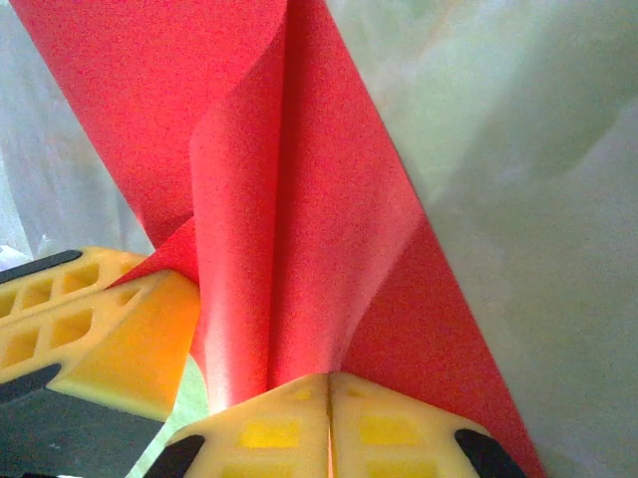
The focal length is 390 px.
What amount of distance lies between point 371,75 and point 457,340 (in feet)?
0.151

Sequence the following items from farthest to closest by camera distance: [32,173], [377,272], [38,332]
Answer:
1. [32,173]
2. [38,332]
3. [377,272]

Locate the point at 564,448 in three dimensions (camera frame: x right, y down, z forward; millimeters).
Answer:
(38, 33, 60)

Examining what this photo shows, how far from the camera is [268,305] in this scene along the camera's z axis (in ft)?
0.323

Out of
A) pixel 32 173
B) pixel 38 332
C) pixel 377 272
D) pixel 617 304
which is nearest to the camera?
pixel 617 304

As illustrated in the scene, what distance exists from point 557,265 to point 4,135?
0.921ft

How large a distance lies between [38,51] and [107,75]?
49 millimetres

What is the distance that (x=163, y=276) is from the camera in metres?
0.108

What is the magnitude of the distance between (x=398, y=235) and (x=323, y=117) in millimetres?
25

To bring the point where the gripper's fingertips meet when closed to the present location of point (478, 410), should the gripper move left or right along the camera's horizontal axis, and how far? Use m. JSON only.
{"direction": "right", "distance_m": 0.026}

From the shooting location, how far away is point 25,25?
13.9 centimetres

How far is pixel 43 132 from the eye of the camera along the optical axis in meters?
0.175

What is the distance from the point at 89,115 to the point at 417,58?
12.2 cm

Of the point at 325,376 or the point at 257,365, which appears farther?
the point at 257,365

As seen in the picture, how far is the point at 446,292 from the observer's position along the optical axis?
2.53 inches

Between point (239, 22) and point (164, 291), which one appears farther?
point (164, 291)

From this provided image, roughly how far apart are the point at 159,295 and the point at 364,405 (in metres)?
0.063

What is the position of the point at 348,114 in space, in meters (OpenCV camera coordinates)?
(0.004, -0.021, 0.065)

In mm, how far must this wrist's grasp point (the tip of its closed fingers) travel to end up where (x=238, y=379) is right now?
33

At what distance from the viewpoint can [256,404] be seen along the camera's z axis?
0.075 metres

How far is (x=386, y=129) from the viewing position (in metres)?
0.063

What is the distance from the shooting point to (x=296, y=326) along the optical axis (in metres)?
0.093

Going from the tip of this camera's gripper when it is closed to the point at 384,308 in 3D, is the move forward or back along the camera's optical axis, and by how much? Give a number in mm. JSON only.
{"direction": "back", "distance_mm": 19}

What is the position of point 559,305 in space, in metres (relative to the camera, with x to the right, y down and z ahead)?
(0.033, 0.009, 0.054)

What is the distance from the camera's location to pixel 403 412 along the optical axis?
0.232ft

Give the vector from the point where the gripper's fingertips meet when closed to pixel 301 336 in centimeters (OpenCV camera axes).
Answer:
(-0.7, -1.3, 0.0)

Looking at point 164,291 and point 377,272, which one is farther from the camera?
point 164,291
